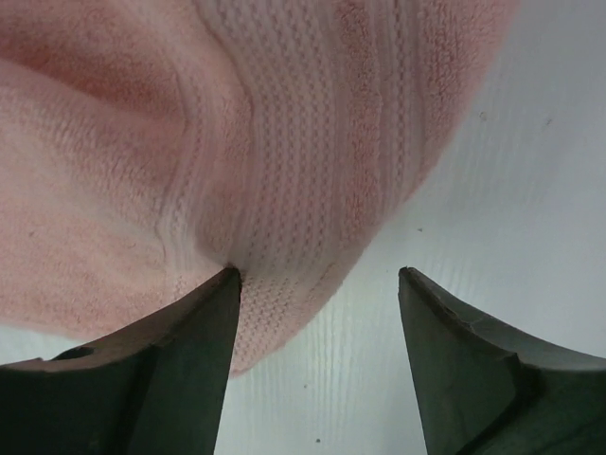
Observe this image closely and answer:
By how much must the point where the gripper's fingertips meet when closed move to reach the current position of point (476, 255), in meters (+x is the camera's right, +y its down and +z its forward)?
(0.073, -0.005, 0.030)

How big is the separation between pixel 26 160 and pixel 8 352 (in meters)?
0.11

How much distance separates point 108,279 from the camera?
0.557 feet

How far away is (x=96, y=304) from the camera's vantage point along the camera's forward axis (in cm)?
17.7

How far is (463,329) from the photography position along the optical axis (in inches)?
3.41

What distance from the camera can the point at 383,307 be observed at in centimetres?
19.3

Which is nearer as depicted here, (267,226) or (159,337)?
(159,337)

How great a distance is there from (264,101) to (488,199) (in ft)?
0.32

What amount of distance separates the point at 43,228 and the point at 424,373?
0.473ft

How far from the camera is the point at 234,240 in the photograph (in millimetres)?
151

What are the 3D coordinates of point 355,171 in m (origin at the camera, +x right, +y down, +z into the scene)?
(0.018, -0.020, 0.142)

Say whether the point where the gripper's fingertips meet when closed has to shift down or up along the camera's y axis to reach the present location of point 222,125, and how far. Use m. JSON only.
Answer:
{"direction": "up", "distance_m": 0.051}

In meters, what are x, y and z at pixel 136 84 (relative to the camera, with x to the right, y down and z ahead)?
(-0.053, -0.046, 0.133)

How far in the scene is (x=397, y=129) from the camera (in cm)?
13.8

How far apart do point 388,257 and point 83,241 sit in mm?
123

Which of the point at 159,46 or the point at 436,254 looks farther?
the point at 436,254

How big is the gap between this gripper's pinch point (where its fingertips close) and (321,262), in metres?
0.007

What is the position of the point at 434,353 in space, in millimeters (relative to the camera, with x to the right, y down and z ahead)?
(33, 32, 101)

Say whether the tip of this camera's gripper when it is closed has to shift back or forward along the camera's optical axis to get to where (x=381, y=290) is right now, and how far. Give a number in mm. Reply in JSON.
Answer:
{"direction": "forward", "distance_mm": 38}

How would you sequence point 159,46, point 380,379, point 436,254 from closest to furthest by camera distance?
point 159,46 < point 436,254 < point 380,379

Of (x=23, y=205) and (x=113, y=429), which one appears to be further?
(x=23, y=205)

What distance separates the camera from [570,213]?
17.0cm

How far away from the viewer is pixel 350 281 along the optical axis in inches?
7.23

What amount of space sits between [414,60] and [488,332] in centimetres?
8.7

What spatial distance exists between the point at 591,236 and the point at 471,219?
6.0cm

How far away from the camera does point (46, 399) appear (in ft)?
0.16

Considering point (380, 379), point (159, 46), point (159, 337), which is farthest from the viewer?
point (380, 379)
